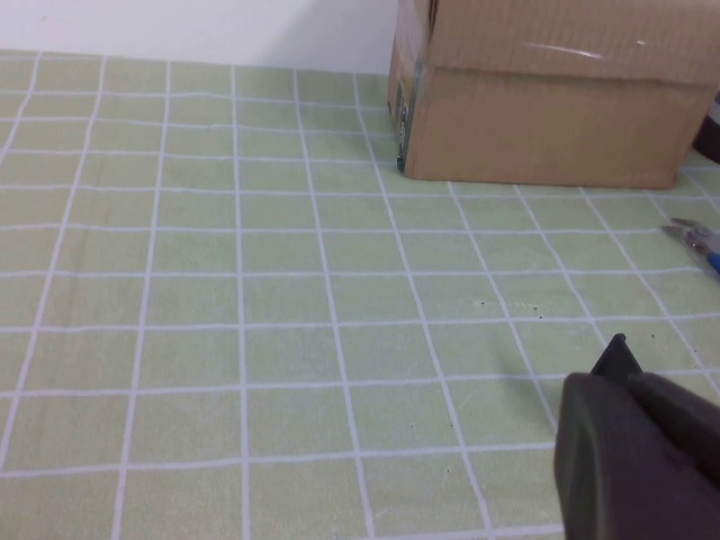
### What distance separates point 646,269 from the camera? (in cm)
It's 42.9 cm away.

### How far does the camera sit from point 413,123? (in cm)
Maybe 44.8 cm.

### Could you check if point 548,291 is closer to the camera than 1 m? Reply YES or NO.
YES

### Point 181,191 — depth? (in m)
0.441 m from the camera.

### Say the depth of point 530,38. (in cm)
Its depth is about 40.6 cm.

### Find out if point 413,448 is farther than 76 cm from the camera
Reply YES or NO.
NO

